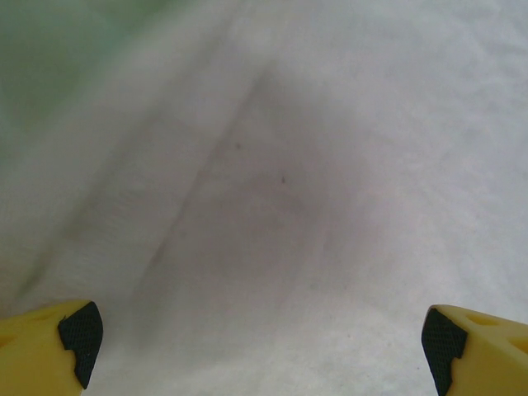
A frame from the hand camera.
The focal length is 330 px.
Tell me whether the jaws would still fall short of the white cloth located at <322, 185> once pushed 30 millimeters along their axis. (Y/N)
Y
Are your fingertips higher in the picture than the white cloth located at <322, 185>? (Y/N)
N
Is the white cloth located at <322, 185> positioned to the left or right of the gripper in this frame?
Right!
